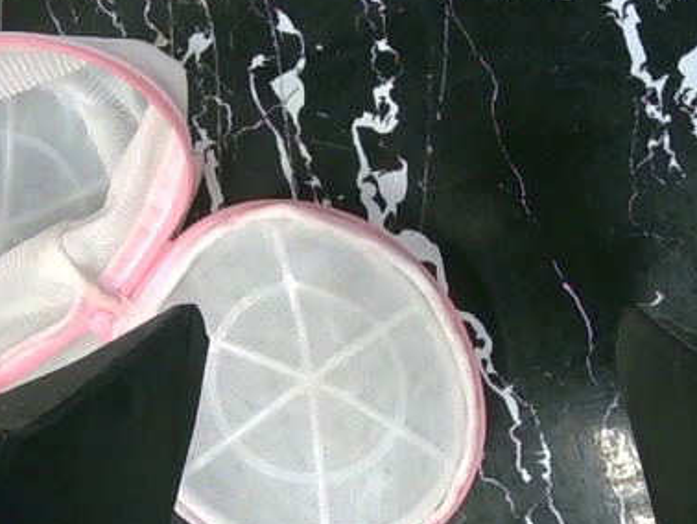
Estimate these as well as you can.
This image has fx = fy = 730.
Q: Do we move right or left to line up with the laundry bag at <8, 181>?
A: left
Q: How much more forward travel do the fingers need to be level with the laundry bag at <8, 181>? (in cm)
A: 15.5
